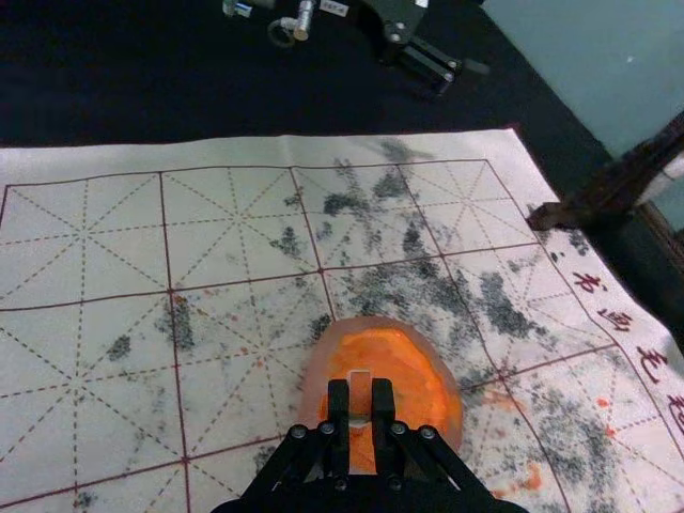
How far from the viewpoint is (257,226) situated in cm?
30.1

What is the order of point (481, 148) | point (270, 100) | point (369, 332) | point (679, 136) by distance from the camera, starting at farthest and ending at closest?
point (481, 148), point (270, 100), point (679, 136), point (369, 332)

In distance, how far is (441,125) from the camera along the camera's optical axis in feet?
1.379

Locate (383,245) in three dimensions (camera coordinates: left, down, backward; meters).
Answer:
(-0.033, -0.009, -0.318)

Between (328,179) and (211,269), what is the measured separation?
0.410 feet

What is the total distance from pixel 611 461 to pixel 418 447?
0.666ft

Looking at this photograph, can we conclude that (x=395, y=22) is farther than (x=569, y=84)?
No

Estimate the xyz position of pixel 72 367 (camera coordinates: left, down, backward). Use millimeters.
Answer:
(144, 59, -224)

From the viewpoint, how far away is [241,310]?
26.3 cm

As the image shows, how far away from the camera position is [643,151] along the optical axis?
30.1cm

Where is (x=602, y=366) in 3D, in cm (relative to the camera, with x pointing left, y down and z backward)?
(-18.1, 7.5, -28.6)

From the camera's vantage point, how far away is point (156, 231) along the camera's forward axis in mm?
282

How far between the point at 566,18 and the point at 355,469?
548 millimetres

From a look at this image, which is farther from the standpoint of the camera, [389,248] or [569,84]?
[569,84]

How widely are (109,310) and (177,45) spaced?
279 millimetres

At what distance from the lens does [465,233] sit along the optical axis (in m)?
0.342

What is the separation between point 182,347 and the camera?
243 millimetres

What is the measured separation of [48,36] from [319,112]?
0.245m

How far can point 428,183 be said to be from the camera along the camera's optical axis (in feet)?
1.206

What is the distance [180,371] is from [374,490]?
0.551 feet

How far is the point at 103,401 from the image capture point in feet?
0.716

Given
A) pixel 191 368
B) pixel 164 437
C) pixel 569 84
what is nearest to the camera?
pixel 164 437
